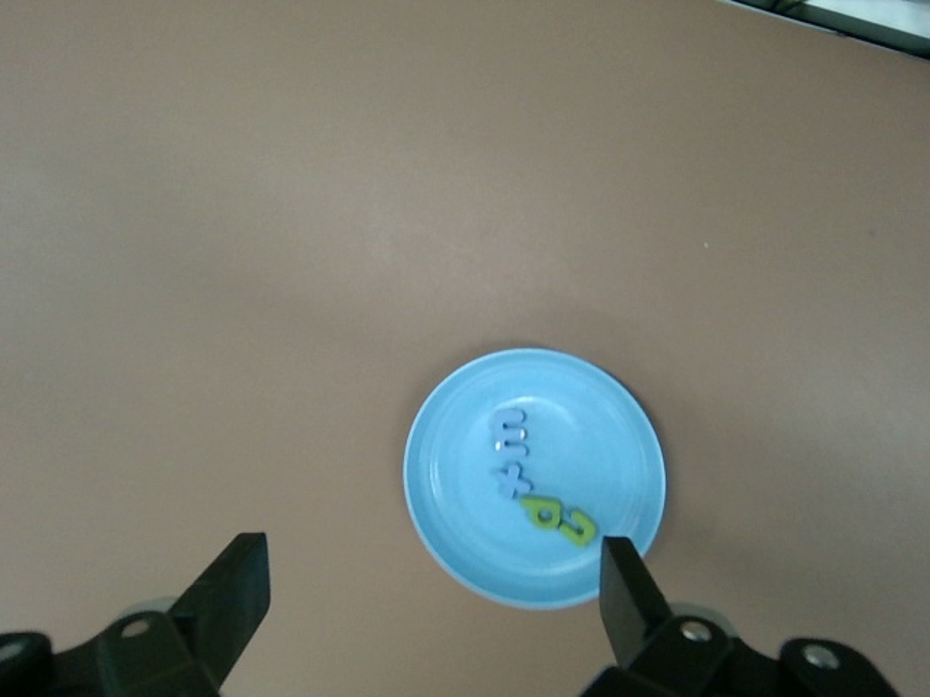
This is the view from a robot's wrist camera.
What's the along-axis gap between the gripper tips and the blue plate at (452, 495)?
Roughly 288 mm.
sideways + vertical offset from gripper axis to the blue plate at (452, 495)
Left 4 mm and down 78 mm.
